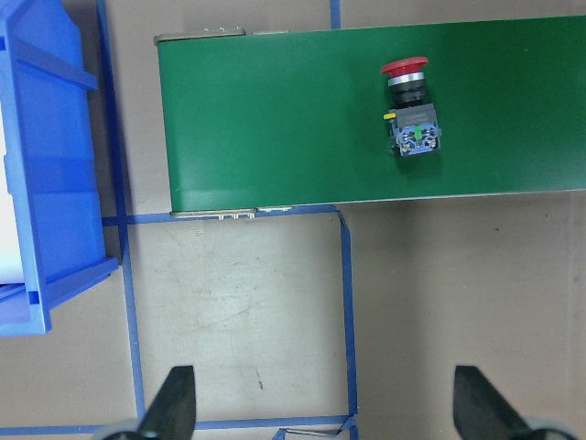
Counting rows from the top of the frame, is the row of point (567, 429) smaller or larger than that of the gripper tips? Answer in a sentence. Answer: The row number is larger for point (567, 429).
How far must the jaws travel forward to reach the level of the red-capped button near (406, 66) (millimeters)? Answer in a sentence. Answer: Along the gripper's pointing direction, the red-capped button near (406, 66) lies ahead of the fingertips by 216 mm.
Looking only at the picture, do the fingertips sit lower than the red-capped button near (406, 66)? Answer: Yes.
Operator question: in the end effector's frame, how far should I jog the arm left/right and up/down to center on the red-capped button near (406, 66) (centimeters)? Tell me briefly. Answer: You'd move 7.8 cm right and 16.4 cm up.
